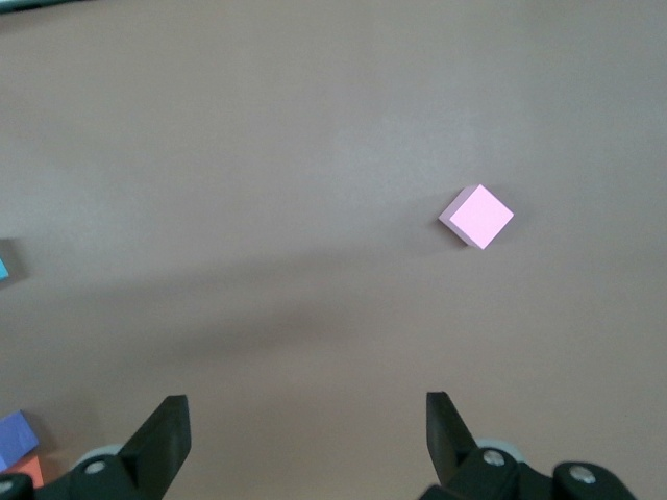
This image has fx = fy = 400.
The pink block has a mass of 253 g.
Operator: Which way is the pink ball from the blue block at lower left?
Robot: The pink object is a block, not a ball, and it is up and to the right of the blue block.
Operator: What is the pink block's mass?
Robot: 253 g
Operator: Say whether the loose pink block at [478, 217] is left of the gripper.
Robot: no
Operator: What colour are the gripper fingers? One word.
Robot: Black
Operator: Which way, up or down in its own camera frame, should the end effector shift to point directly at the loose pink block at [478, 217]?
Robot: Up, as the camera sees it.
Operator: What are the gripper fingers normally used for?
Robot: Grasping and holding objects
